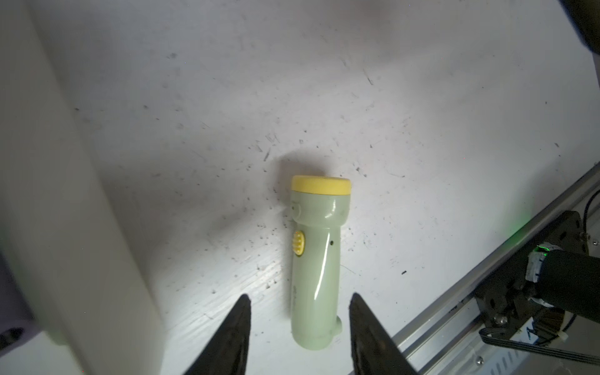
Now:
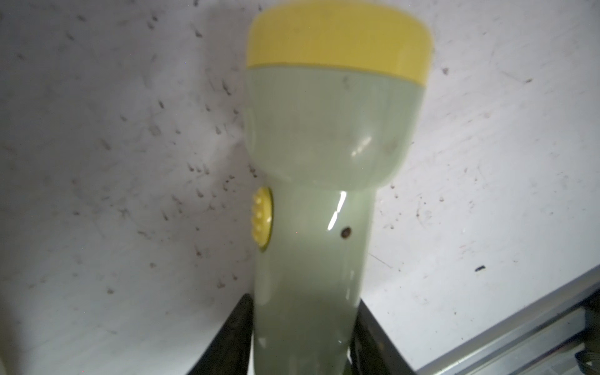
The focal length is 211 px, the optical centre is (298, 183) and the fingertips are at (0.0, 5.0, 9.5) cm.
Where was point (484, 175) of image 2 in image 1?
[393, 220]
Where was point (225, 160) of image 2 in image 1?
[273, 221]
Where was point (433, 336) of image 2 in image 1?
[387, 319]
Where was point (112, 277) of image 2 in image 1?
[216, 284]
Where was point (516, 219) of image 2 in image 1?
[416, 242]
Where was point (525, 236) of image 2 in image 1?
[424, 251]
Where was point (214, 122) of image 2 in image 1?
[269, 204]
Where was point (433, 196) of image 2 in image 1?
[370, 232]
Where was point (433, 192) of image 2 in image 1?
[370, 230]
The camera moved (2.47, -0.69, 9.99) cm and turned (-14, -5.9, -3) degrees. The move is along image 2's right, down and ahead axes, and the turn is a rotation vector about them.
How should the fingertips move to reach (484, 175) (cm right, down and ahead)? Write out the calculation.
In image 1: (393, 220)
Lens distortion: small
With the camera's turn undone = (393, 220) rotated by (14, 5.9, 3) degrees = (418, 174)
Disparity in x = 418 - 484 = -66 px
Pixels from centre = 418 - 298 = 120 px
Depth = (focal length * move right - pixels from centre * move ahead) / disparity = (211 * 2.47 - 120 * 9.99) / (-66) = (521.17 - 1198.8) / (-66) = -677.63 / (-66) = 10.3 cm
Right of the camera = (x - centre x) * depth / focal length = (484 - 298) * 10.3 / 211 = 9.1 cm
Down from the camera = (y - centre y) * depth / focal length = (175 - 183) * 10.3 / 211 = -0.4 cm
Offset = (right, down, depth) - fingertips = (9.1, -0.4, 10.3) - (0.0, 5.0, 9.5) = (9.1, -5.4, 0.8) cm
If I closed now, would that point be between the fingertips? no
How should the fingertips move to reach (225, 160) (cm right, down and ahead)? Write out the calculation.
In image 1: (273, 221)
Lens distortion: small
With the camera's turn undone = (273, 221) rotated by (14, 5.9, 3) degrees = (295, 168)
Disparity in x = 295 - 225 = 70 px
Pixels from centre = 295 - 298 = -3 px
Depth = (focal length * move right - pixels from centre * move ahead) / disparity = (211 * 2.47 - (-3) * 9.99) / 70 = (521.17 - (-29.97)) / 70 = 551.14 / 70 = 7.9 cm
Right of the camera = (x - centre x) * depth / focal length = (225 - 298) * 7.9 / 211 = -2.7 cm
Down from the camera = (y - centre y) * depth / focal length = (160 - 183) * 7.9 / 211 = -0.9 cm
Offset = (right, down, depth) - fingertips = (-2.7, -0.9, 7.9) - (0.0, 5.0, 9.5) = (-2.7, -5.9, -1.6) cm
If I closed now, would that point be between the fingertips? no
